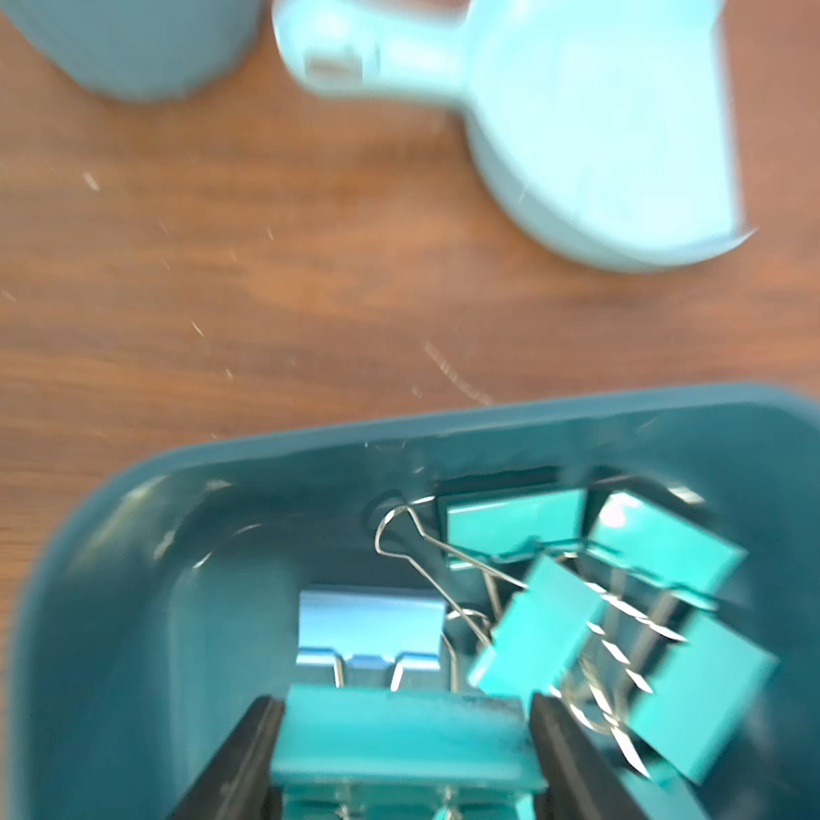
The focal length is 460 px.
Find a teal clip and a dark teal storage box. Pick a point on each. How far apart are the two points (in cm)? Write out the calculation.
Teal clip: pixel (713, 670), depth ≈ 17.2 cm
Dark teal storage box: pixel (153, 639), depth ≈ 15.2 cm
Gap across the image ≈ 20.0 cm
Depth gap = 17.2 − 15.2 = 2.0 cm
Total distance = √(gap across the image² + depth gap²) = √(20.0² + 2.0²) = 20.1 cm
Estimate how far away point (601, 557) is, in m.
0.179
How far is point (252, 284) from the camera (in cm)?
19.4
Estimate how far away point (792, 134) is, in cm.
22.8
